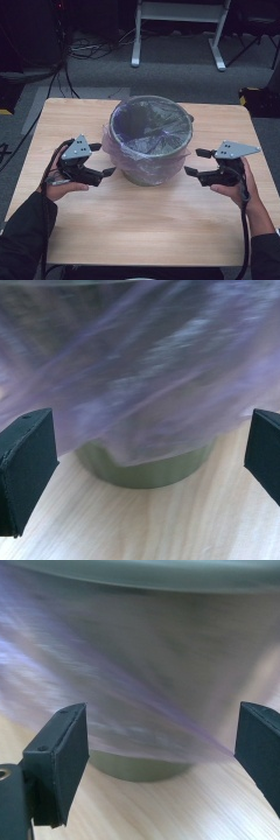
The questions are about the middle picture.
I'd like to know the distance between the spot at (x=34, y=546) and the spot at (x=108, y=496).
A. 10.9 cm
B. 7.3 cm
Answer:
B.
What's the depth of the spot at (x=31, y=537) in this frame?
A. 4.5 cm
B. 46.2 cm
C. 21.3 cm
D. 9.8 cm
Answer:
C.
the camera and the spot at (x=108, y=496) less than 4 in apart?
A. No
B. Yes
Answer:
A.
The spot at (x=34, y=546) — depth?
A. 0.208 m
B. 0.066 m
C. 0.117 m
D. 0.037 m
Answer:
A.
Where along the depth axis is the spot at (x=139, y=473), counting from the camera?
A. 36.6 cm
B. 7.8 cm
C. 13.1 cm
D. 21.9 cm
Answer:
D.
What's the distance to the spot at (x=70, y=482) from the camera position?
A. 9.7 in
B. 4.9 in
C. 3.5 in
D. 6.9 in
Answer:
A.
